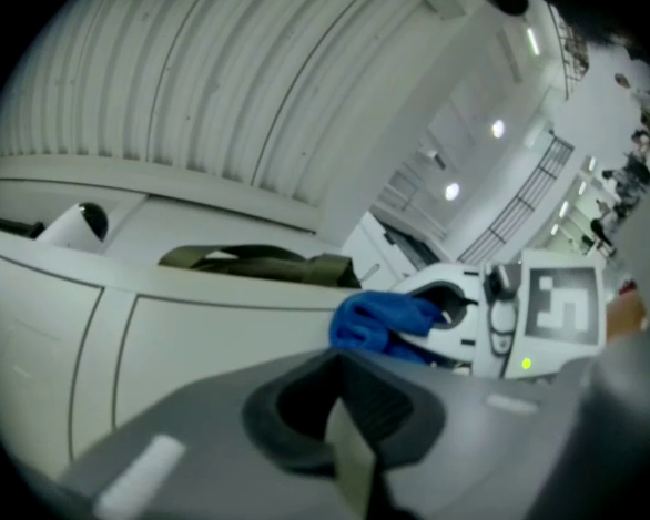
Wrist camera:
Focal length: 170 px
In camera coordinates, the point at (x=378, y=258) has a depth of 1.58 m.
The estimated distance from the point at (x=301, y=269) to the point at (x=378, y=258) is 1.49 m.
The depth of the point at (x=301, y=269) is 0.19 m.
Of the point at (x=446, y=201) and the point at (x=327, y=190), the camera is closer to the point at (x=327, y=190).
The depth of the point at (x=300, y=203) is 1.22 m.
